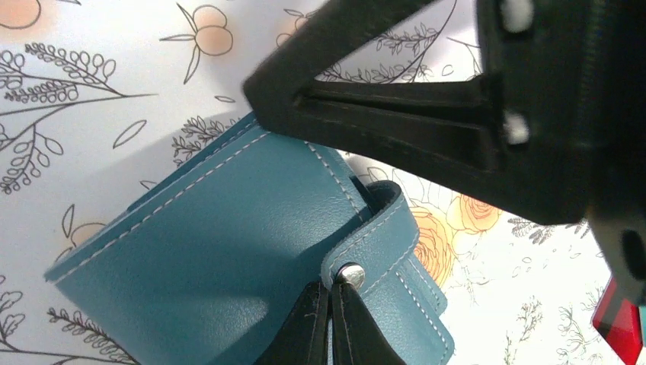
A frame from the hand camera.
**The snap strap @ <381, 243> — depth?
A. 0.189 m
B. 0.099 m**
B

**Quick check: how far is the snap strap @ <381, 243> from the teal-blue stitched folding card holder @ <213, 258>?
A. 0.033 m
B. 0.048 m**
B

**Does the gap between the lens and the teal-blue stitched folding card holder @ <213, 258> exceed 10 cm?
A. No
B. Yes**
A

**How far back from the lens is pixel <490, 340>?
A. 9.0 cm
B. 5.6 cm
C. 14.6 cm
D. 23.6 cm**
C

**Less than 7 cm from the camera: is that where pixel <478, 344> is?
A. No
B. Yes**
A

